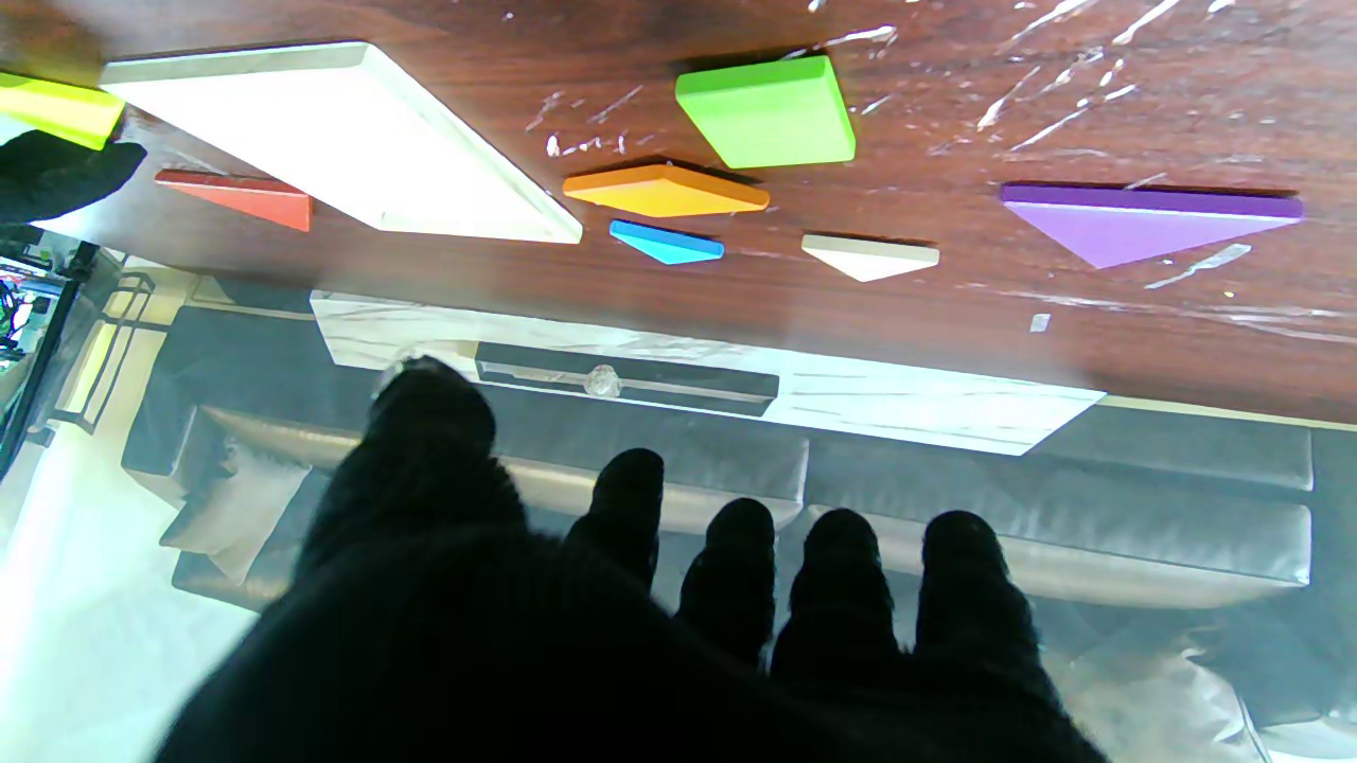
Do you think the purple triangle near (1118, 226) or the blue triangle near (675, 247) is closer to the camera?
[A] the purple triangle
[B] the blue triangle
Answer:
[A]
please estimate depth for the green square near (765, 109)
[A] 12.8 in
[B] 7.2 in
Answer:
[B]
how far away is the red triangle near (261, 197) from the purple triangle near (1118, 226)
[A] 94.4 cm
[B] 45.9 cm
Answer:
[B]
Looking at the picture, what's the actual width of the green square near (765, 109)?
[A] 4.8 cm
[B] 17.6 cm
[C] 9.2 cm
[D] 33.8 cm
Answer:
[A]
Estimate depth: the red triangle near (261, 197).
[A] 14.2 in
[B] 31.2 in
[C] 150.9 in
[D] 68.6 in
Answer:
[A]
